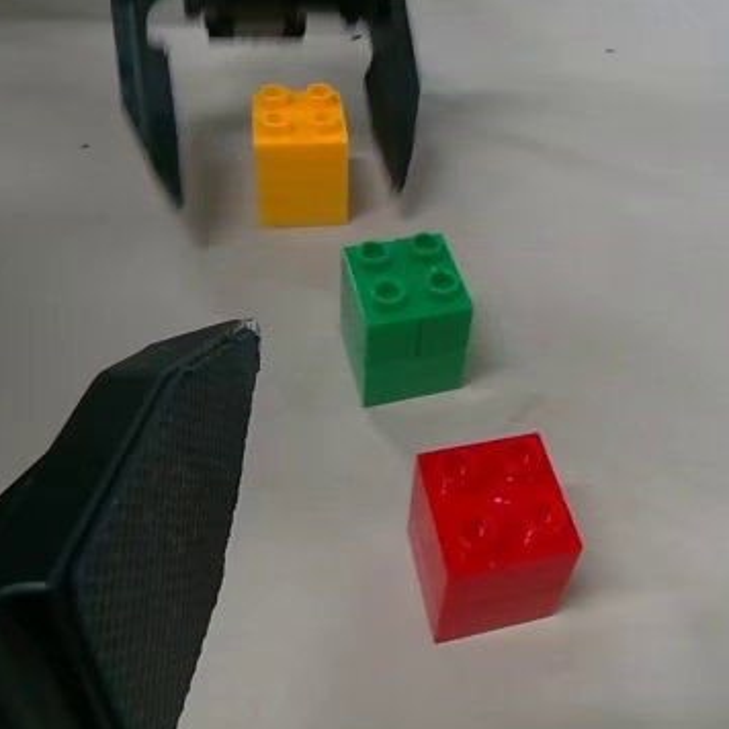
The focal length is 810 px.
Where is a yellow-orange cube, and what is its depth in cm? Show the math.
Pixel: (299, 125)
Edges: (299, 93), (299, 226)
Apparent size = 226 - 93 = 133 px
Actual size ≈ 4.4 cm
Depth = focal length × actual size / apparent size = 810 × 4.4 / 133 = 26.8 cm
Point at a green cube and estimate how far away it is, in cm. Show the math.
Pixel: (404, 299)
Edges: (393, 243), (422, 394)
Apparent size = √((422 - 393)² + (394 - 243)²) = 154 px
Actual size ≈ 4.4 cm
Depth = focal length × actual size / apparent size = 810 × 4.4 / 154 = 23.1 cm
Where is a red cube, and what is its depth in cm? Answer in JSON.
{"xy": [492, 529], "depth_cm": 17.1}
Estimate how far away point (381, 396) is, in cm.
22.9
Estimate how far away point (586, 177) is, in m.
0.317
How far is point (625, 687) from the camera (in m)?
0.182
